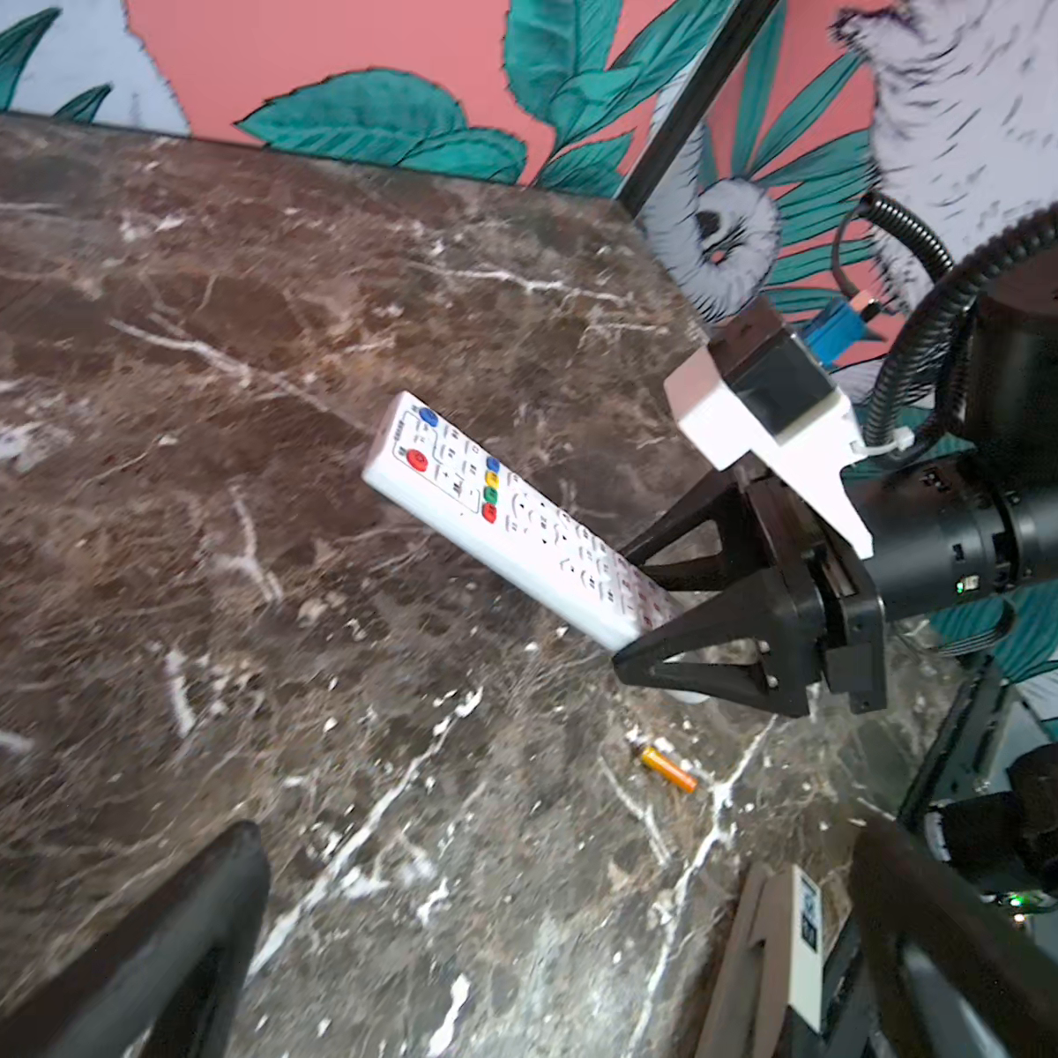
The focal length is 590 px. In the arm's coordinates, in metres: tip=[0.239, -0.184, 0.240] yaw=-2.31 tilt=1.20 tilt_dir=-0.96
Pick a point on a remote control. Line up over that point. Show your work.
Remote control: at (433, 472)
Spot straight below the gripper: (277, 962)
Gap right in the image ~ -0.009 m, ignoring height (the point only appears right of the landing spot because of the viewpoint)
Gap up in the image ~ 0.124 m
Image right, in the arm's axes = (cos(yaw), sin(yaw)) = (cos(-2.31), sin(-2.31)) = (-0.674, -0.739)
Image up, in the arm's axes = (-sin(yaw), cos(yaw)) = (0.739, -0.674)
Move = gap right * image right + gap up * image up = -0.009 * (-0.674, -0.739) + 0.124 * (0.739, -0.674) = (0.098, -0.077) m
Goal = tip + move = (0.239, -0.184) + (0.098, -0.077) = (0.337, -0.261) m
Length of the move = sqrt(0.098**2 + (-0.077)**2) = 0.125 m
Lined up before the move (within 0.02 m)? 0.125 >= 0.02, so no
